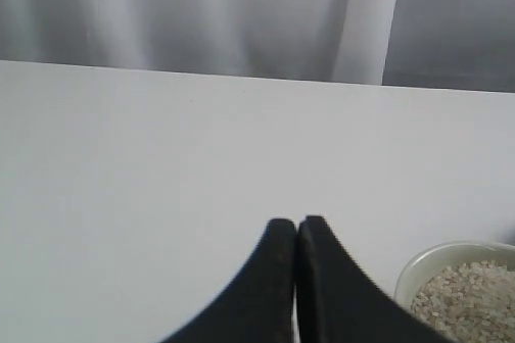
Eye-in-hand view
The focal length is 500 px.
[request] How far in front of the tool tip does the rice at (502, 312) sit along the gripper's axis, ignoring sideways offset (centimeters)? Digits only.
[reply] 14.9
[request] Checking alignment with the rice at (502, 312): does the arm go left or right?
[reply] right
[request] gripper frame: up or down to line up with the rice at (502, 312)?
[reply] down
